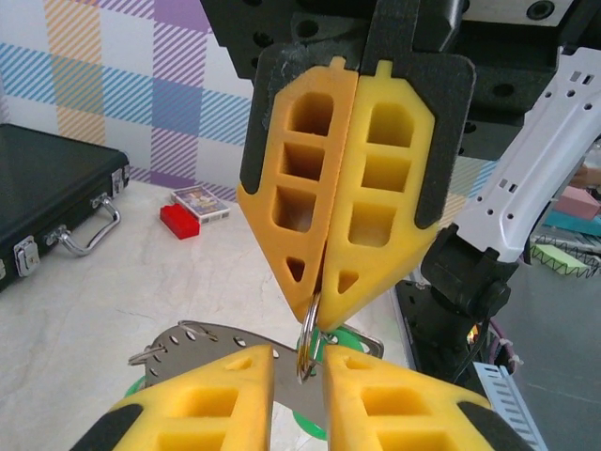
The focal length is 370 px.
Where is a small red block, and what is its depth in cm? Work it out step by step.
Location: (182, 223)
Edges: (171, 230), (189, 212)
Apparent size = sqrt((189 - 171)^2 + (230 - 212)^2) = 25 px
Actual size: about 3.8 cm
Distance = focal length * actual size / apparent size = 370 * 3.8 / 25 = 56.2 cm
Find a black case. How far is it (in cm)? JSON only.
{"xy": [53, 176], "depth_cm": 47.6}
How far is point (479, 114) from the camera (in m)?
0.121
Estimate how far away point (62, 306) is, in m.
0.386
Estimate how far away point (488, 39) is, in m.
0.103
